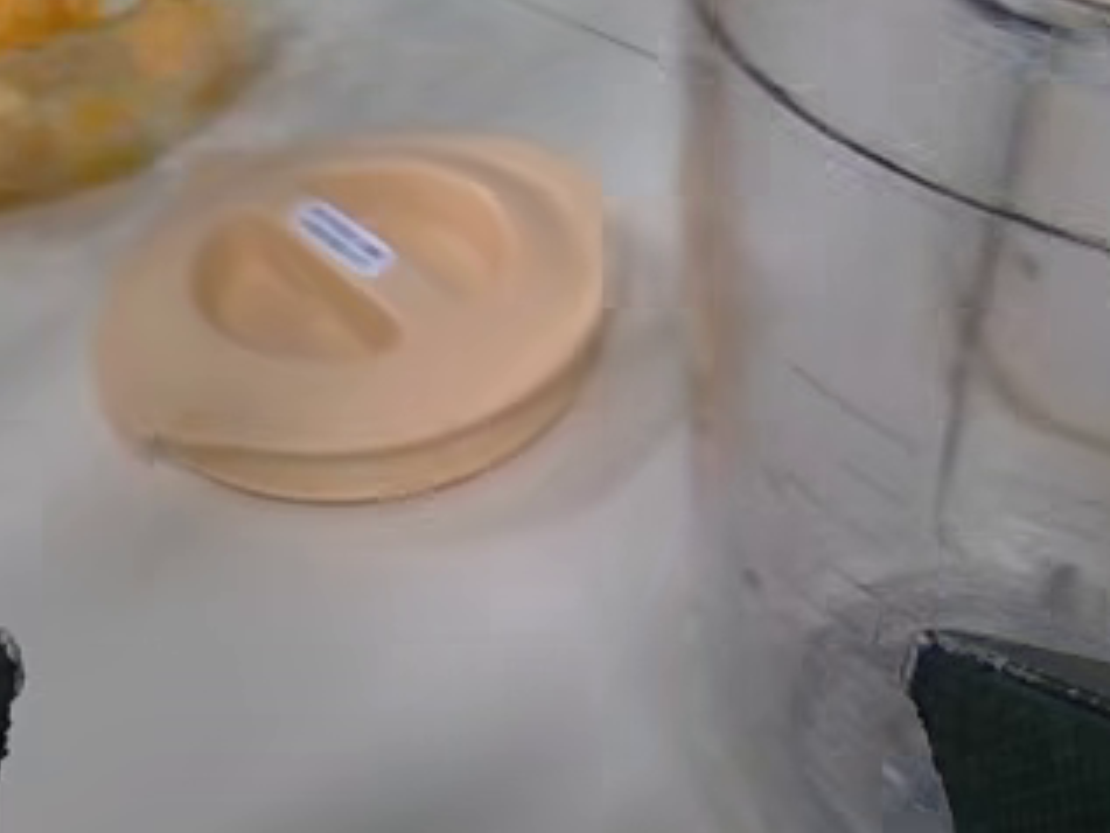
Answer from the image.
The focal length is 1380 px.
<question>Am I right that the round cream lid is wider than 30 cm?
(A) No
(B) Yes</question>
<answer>A</answer>
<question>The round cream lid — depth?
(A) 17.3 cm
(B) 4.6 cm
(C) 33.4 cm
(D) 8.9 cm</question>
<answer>C</answer>
